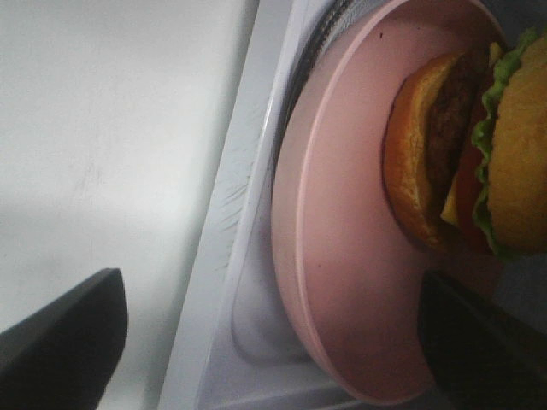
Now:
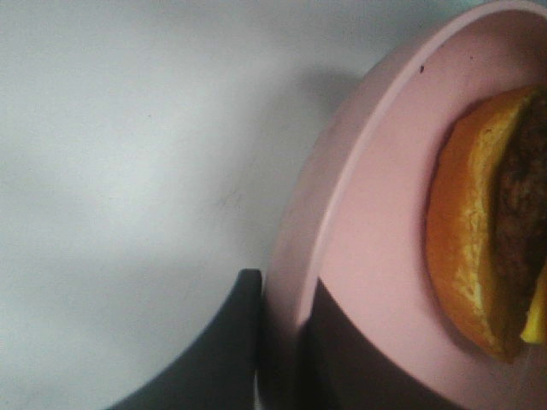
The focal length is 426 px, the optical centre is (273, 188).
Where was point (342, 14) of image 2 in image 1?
out of view
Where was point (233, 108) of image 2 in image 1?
[42, 84]
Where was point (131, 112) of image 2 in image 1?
out of view
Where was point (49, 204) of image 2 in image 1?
out of view
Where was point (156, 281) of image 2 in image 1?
[43, 294]
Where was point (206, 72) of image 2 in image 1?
out of view
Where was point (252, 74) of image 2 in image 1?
[47, 39]
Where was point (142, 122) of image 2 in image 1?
out of view
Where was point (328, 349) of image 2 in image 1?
on the gripper
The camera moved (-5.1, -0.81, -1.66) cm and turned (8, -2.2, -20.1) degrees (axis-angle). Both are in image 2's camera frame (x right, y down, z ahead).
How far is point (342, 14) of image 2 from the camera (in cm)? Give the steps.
Same point in image 1: out of view, so can't triangulate
Depth ≈ 21.7 cm
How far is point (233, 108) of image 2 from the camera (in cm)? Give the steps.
Same point in image 1: (42, 84)
Lens distortion: small
Without the rotation = (42, 84) rotated by (-8, 2.2, 20.1) degrees = (107, 80)
Shift in x = 107 − 233 = -126 px
Pixels from centre = 107 − 273 = -166 px
Depth = (focal length × move right − pixels from centre × move ahead) ÷ shift = (426 × (-5.1) − (-166) × (-1.66)) ÷ (-126) = (-2172.6 − 275.56) ÷ (-126) = -2448.16 ÷ (-126) = 19.4 cm
